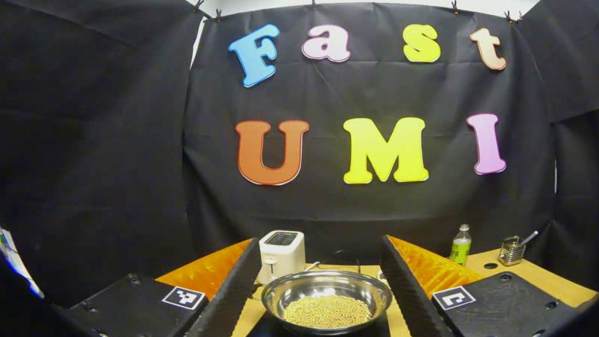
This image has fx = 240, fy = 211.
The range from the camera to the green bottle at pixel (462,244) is 560 mm.
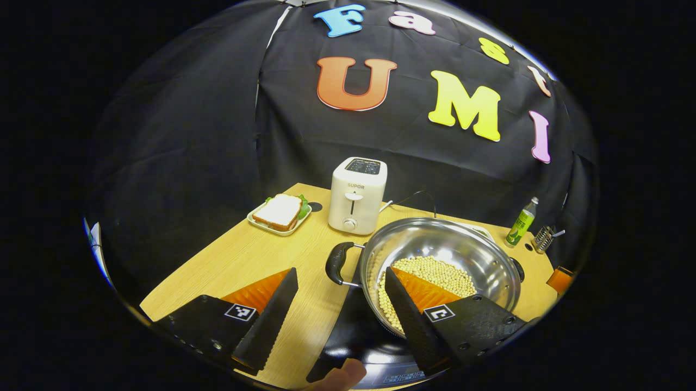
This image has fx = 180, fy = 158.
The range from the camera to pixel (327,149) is 657 mm.
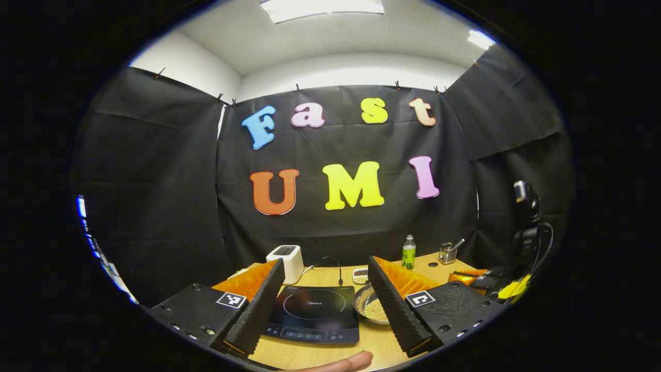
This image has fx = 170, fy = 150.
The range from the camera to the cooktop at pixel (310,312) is 361 mm.
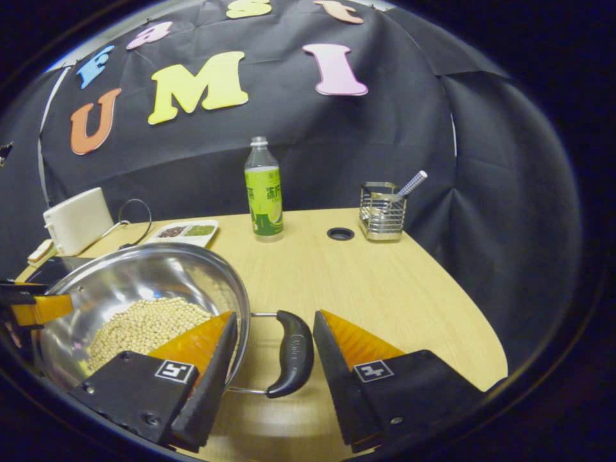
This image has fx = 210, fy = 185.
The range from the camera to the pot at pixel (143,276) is 201 mm.
